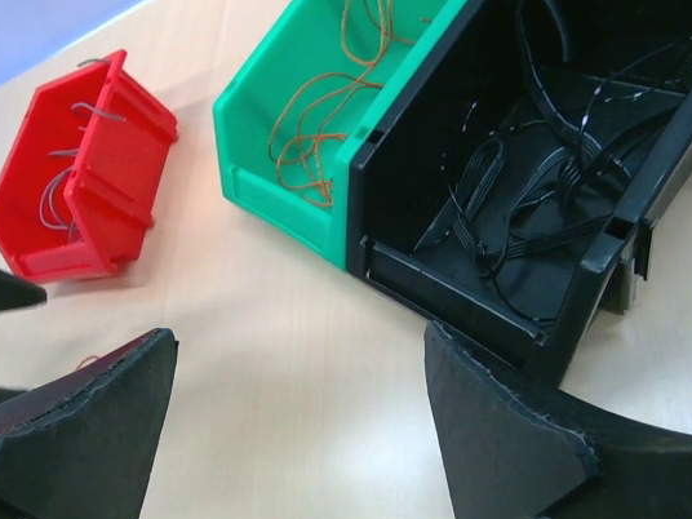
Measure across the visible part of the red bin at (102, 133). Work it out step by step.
Real size ≈ 13.5 cm
Edge pixels: (16, 139), (153, 198)
Apparent size = √((153 − 16)² + (198 − 139)²) = 149 px
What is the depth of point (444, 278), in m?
0.237
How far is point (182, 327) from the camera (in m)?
0.370
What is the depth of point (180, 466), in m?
0.322
